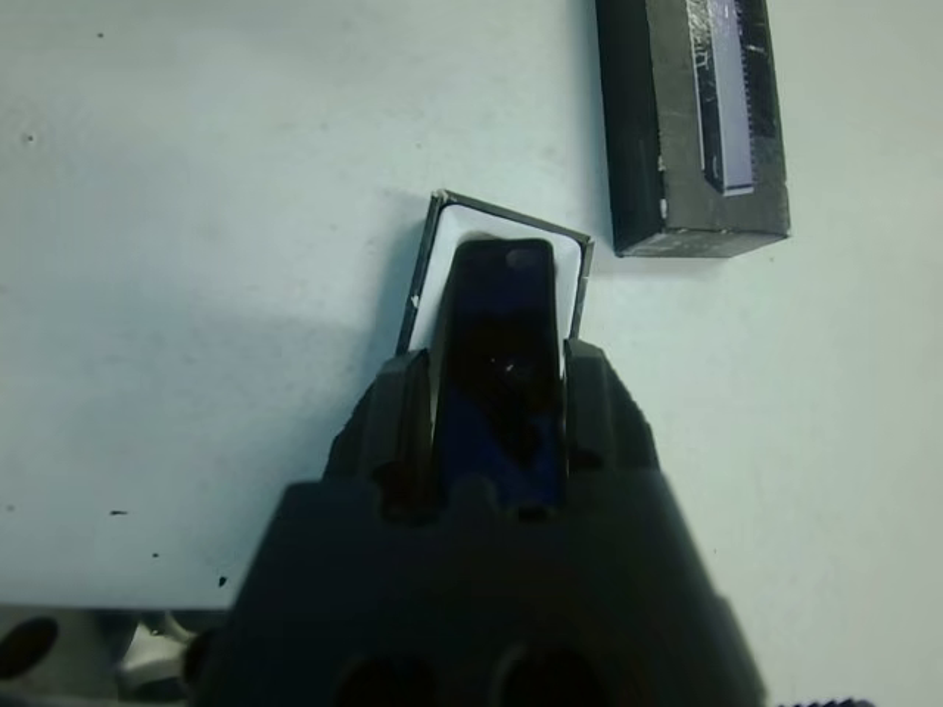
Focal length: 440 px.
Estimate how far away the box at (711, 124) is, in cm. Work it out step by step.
Real size ~ 6.0 cm
Edges: (606, 132), (780, 120)
Size in the image = sqrt((780 - 606)**2 + (132 - 120)**2) = 174 px
Distance = focal length * real size / size in the image = 440 * 6.0 / 174 = 15.2 cm
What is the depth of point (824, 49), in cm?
19.3
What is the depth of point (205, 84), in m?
0.123
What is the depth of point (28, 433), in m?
0.109
